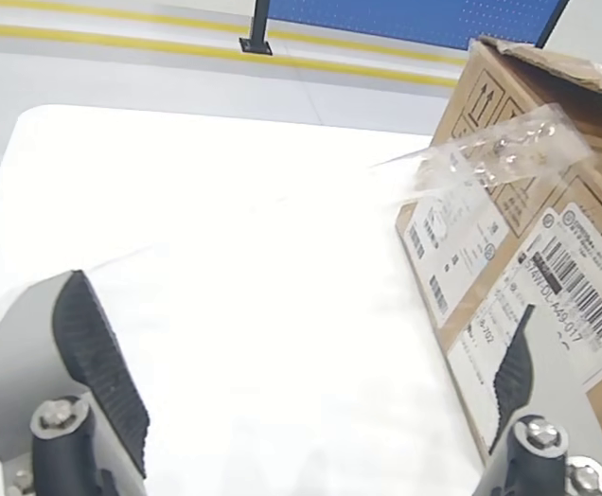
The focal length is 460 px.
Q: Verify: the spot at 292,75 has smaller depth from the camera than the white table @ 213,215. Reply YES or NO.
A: NO.
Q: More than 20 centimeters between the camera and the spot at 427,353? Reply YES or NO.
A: YES.
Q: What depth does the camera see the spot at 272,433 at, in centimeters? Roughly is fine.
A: 25 centimeters.
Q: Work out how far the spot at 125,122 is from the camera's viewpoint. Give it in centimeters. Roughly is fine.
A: 44 centimeters.
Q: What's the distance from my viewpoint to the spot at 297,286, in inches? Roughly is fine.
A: 13 inches.
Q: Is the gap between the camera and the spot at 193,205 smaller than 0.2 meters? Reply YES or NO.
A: NO.
